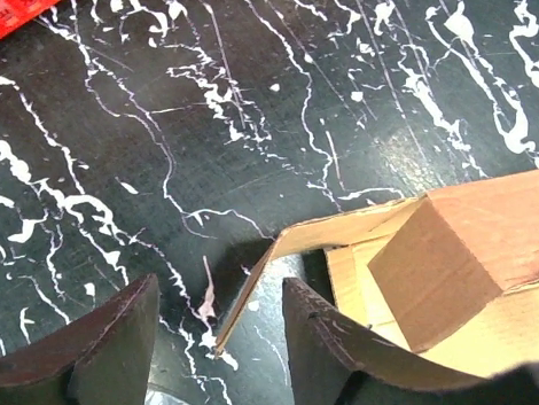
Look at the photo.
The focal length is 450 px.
To tow the cardboard seen at (x=468, y=275) toward the nearer side edge of the picture, do you pull it left?
a) no
b) yes
Answer: a) no
Which side, right or left, should the arm veer to deliberately nudge the cardboard seen at (x=468, y=275)?
a) right
b) left
Answer: a) right
